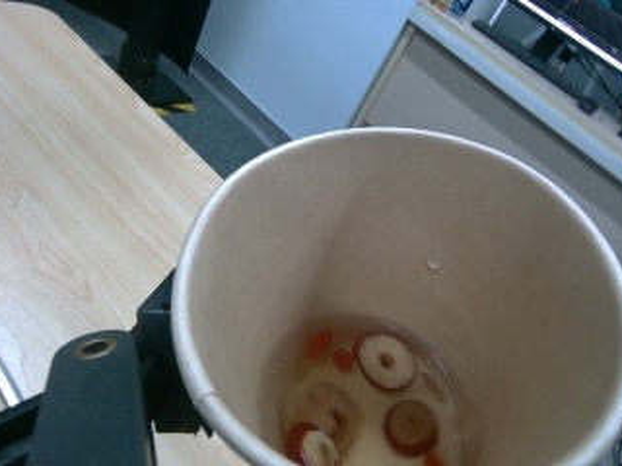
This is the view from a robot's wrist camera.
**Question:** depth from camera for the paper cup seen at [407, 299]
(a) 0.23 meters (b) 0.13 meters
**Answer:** b

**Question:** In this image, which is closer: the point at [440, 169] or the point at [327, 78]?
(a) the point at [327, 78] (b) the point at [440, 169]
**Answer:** b

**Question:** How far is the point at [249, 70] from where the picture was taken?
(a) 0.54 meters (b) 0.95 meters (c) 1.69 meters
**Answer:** c

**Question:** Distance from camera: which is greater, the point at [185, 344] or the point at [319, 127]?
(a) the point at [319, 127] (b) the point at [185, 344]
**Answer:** a

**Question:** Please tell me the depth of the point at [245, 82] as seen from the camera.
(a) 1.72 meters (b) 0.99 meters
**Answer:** a

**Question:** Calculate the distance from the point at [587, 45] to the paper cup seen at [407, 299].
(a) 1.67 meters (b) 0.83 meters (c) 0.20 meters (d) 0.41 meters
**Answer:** a

